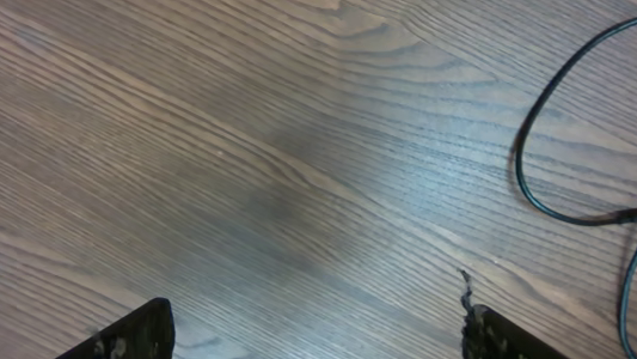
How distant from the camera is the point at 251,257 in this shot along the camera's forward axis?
31.4cm

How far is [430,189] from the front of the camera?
0.985 ft

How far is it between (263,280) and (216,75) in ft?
0.548

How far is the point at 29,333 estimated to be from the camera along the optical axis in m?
0.333

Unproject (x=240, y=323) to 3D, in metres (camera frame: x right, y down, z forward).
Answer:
(-0.064, 0.119, 0.319)

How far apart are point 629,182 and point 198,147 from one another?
0.334 meters

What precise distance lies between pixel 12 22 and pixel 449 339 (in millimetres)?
435

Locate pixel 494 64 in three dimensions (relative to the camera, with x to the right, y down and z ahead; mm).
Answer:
(133, -87, 291)

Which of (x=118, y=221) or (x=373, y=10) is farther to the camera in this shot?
(x=118, y=221)

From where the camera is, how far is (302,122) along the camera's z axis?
11.96 inches

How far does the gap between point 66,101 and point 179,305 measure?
19.1 cm

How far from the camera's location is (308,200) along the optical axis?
1.009 feet

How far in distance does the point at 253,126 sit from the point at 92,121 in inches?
5.23

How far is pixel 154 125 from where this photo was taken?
312 millimetres

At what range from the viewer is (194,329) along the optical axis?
0.323m

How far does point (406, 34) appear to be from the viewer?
0.294 meters

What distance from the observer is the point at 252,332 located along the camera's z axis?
319 mm

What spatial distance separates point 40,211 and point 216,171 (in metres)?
0.156

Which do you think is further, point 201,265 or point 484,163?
point 201,265

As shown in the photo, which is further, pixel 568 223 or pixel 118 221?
pixel 118 221

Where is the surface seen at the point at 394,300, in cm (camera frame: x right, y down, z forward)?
(6.1, 9.7, 30.9)
